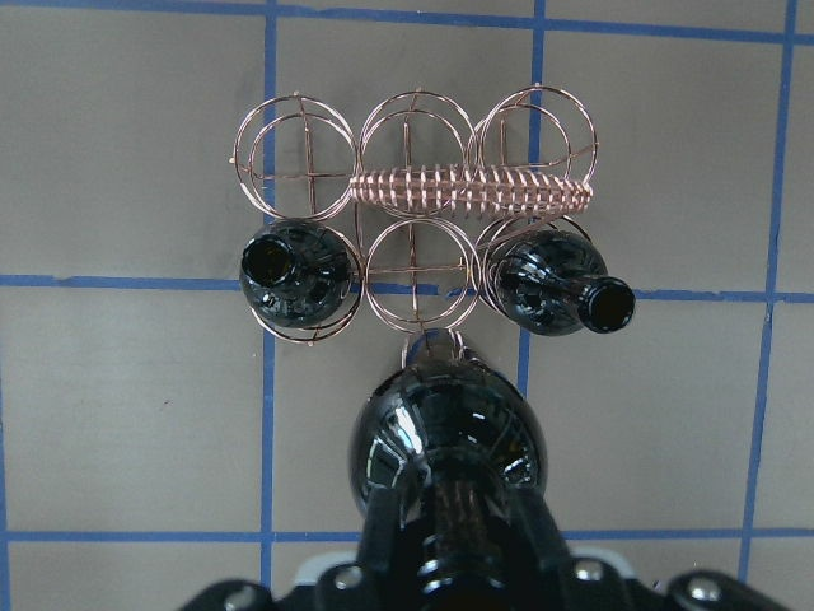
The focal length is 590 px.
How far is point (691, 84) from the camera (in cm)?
53.9
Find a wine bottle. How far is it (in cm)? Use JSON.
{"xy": [295, 264], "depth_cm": 28.6}
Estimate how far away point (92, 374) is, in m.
0.536
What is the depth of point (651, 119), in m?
0.541
